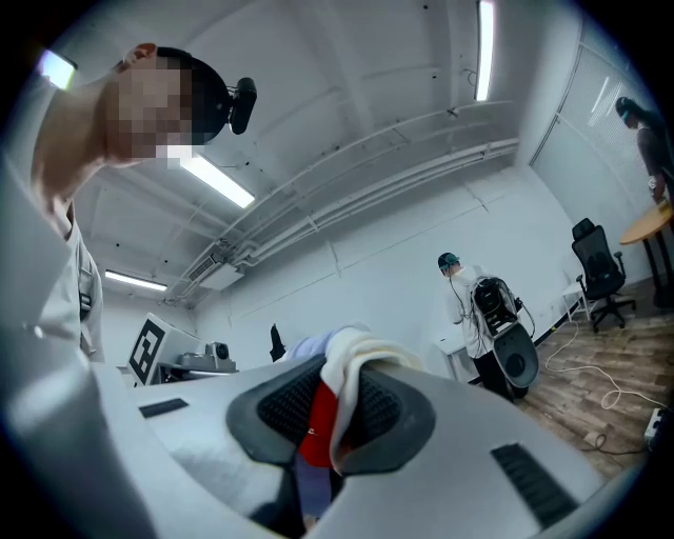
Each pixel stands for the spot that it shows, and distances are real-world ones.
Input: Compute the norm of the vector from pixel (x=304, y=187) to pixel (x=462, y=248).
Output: Roughly 2.59 m in a straight line.
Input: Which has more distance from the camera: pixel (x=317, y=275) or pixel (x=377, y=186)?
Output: I'd go with pixel (x=317, y=275).
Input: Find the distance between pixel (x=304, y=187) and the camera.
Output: 2.47 m.
